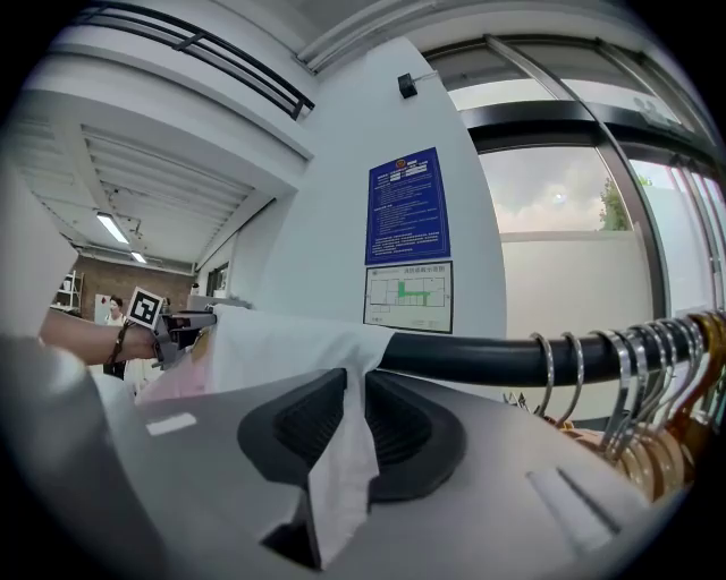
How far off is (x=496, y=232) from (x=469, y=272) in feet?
0.463

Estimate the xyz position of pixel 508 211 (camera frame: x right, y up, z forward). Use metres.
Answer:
(0.731, 0.374, 0.647)

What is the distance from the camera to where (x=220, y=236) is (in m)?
2.110

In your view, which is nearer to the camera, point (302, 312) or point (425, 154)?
point (425, 154)

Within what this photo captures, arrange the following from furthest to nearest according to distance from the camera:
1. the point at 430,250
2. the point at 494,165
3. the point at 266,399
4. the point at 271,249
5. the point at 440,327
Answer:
the point at 271,249 > the point at 494,165 > the point at 430,250 > the point at 440,327 > the point at 266,399

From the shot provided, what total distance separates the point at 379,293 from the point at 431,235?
25.7cm

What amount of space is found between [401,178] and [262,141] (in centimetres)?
96.2

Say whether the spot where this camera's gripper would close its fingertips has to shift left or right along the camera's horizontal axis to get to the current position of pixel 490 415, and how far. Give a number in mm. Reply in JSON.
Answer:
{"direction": "right", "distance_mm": 59}

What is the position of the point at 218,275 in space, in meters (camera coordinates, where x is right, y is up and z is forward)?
(-3.296, 0.260, 3.316)

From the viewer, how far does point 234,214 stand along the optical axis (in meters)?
1.704

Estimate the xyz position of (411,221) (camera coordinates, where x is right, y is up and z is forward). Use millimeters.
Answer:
(171, 221, 544)

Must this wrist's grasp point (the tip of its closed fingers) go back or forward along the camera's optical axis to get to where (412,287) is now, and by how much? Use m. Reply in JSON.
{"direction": "forward", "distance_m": 0.412}

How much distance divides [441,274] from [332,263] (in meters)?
0.452

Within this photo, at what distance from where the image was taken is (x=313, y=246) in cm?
84.4

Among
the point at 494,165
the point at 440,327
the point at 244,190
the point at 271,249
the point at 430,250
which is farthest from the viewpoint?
the point at 244,190

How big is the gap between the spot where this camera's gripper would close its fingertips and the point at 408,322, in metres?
0.436

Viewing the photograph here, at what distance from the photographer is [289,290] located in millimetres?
919

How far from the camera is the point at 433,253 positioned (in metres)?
0.491

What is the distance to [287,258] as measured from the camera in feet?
3.218

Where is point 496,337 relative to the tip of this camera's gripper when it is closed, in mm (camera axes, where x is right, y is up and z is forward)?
(361, -78, 262)

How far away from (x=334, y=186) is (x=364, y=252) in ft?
1.533

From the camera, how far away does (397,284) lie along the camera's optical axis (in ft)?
1.800

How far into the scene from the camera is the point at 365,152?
0.726m

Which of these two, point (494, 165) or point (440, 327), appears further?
point (494, 165)

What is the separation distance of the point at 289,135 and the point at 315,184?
427mm

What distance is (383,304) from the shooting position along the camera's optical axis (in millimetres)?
567

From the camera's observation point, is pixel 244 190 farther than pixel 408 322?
Yes
